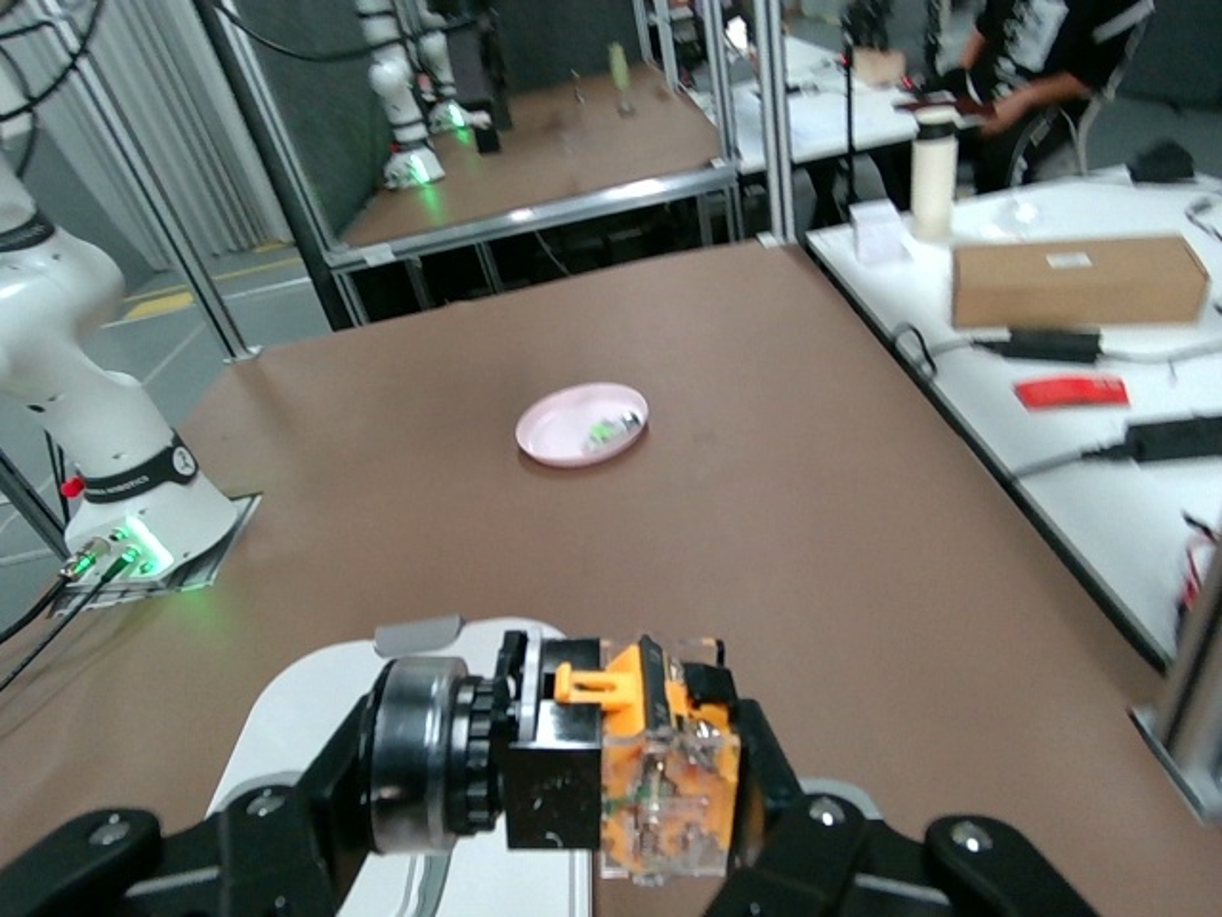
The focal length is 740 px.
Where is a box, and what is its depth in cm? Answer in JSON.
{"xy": [1089, 281], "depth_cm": 98.5}
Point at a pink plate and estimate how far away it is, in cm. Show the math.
Position in the image: (583, 425)
Edge pixels: (517, 441), (647, 409)
Size in the image = √((647 - 517)² + (441 - 409)²) = 134 px
Real size ≈ 18.4 cm
Distance = focal length × real size / size in the image = 740 × 18.4 / 134 = 101.6 cm
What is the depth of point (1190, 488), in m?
0.725
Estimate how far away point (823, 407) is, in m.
0.966
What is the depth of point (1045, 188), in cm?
144.9
